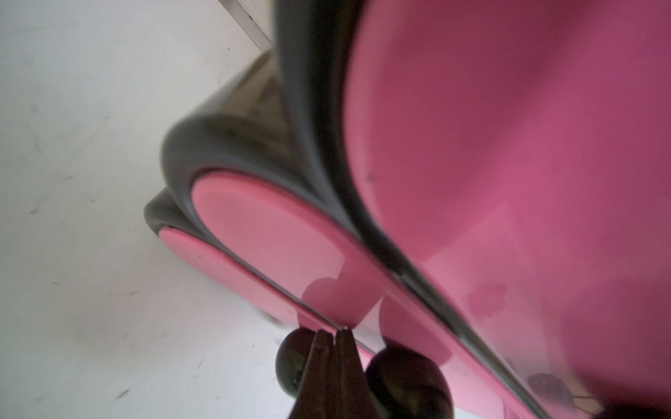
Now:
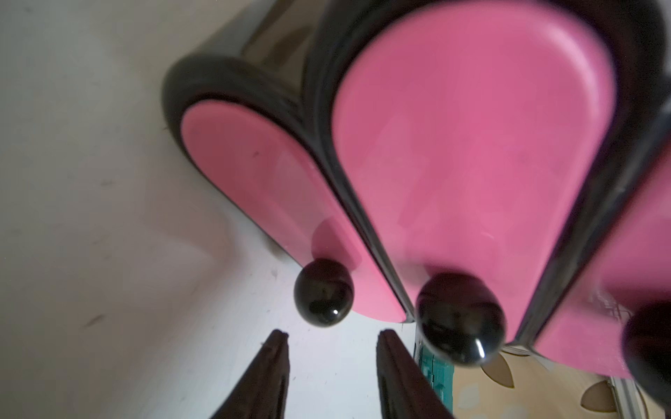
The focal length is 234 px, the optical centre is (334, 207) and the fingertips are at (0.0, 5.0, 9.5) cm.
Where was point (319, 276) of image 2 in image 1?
[296, 347]
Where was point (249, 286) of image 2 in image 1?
[250, 356]
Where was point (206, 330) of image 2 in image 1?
[209, 400]
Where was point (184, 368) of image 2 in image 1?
out of view
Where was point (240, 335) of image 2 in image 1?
[244, 404]
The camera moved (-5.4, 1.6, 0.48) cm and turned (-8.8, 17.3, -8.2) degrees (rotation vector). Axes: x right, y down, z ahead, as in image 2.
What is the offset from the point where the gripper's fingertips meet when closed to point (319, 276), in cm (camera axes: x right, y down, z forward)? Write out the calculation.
Same point in image 1: (296, 347)
Lens distortion: small
Corrected for the turn = (296, 347) rotated by (8.8, -17.3, 8.2) degrees = (205, 302)
Disparity in x = 205 - 319 = -114 px
Pixels from centre = 205 - 334 = -129 px
Depth = (focal length * move right - pixels from centre * move ahead) / disparity = (234 * (-5.4) - (-129) * 0.48) / (-114) = (-1263.6 - (-61.92)) / (-114) = -1201.68 / (-114) = 10.5 cm
Right of the camera ≈ -0.7 cm
Down from the camera ≈ 2.9 cm
Offset = (right, down, depth) - fingertips = (-0.7, 2.9, 10.5) - (0.0, 5.0, 9.5) = (-0.7, -2.1, 1.0) cm
Is that point where the fingertips would close? no
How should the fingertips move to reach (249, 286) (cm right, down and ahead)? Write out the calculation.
Same point in image 1: (250, 356)
Lens distortion: small
Corrected for the turn = (250, 356) rotated by (8.8, -17.3, 8.2) degrees = (148, 312)
Disparity in x = 148 - 249 = -101 px
Pixels from centre = 148 - 334 = -186 px
Depth = (focal length * move right - pixels from centre * move ahead) / disparity = (234 * (-5.4) - (-186) * 0.48) / (-101) = (-1263.6 - (-89.28)) / (-101) = -1174.32 / (-101) = 11.6 cm
Right of the camera ≈ -4.2 cm
Down from the camera ≈ 3.6 cm
Offset = (right, down, depth) - fingertips = (-4.2, 3.6, 11.6) - (0.0, 5.0, 9.5) = (-4.2, -1.4, 2.1) cm
Is that point where the fingertips would close? no
